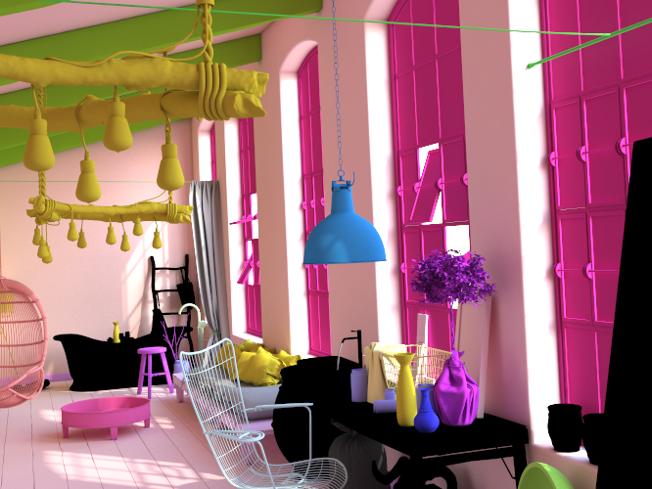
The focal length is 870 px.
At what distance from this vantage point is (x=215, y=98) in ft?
10.0

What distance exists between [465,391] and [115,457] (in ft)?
14.0

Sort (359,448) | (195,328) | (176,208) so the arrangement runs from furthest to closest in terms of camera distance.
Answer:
(195,328) → (176,208) → (359,448)

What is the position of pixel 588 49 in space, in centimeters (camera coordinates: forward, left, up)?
(434, -133, 99)

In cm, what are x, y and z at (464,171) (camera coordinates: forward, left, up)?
(560, -90, 47)

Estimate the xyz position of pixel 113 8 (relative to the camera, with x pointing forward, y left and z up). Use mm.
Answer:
(6438, 1592, 1768)

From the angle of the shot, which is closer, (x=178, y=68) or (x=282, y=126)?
(x=178, y=68)

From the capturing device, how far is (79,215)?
913 cm

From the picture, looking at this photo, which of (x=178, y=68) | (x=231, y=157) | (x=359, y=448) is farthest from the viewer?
(x=231, y=157)

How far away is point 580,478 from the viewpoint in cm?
423

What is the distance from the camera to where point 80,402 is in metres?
9.15

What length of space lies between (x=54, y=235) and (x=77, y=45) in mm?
6397

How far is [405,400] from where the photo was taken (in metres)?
4.68

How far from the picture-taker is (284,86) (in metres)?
8.77

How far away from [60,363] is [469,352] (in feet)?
29.5

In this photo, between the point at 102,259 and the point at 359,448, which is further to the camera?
the point at 102,259

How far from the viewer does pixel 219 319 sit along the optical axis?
11.4 meters

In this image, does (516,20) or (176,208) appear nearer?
(516,20)

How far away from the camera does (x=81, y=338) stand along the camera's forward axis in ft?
40.1

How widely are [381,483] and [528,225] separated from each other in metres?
1.99

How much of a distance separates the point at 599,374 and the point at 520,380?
1.49 feet

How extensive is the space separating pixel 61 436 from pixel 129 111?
6.24 metres

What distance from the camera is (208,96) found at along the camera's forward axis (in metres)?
3.06
